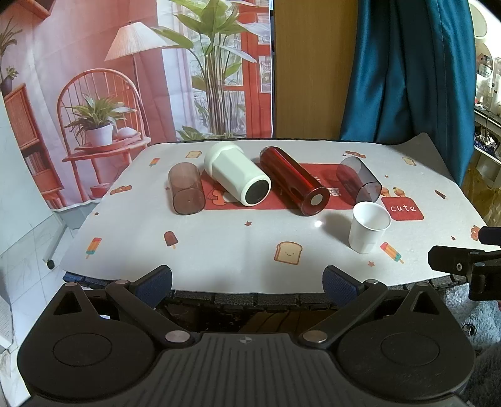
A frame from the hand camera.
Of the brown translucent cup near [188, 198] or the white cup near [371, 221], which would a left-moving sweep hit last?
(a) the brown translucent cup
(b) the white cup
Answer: (a)
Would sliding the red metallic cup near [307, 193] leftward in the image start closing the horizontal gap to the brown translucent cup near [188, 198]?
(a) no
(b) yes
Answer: (b)
